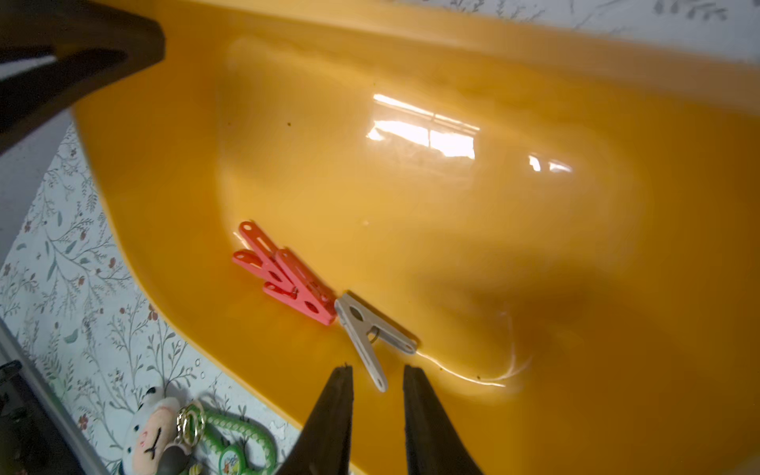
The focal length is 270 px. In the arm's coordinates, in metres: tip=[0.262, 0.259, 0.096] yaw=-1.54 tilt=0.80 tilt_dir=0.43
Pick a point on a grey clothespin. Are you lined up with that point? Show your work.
Grey clothespin: pixel (365, 329)
Going straight down, the gripper lands at: (421, 354)
Offset right in the image ≈ -0.031 m
Offset up in the image ≈ 0.014 m
Image right, in the arm's axes = (cos(yaw), sin(yaw)) = (cos(-1.54), sin(-1.54)) = (0.031, -1.000)
Image up, in the arm's axes = (-sin(yaw), cos(yaw)) = (1.000, 0.031)
Move = offset right * image right + offset up * image up = -0.031 * (0.031, -1.000) + 0.014 * (1.000, 0.031) = (0.013, 0.031) m
New position = tip + move = (0.262, 0.259) + (0.013, 0.031) = (0.275, 0.290) m
Length of the move = sqrt(0.013^2 + 0.031^2) = 0.034 m
Lined up (within 0.02 m)? 0.034 >= 0.02, so no
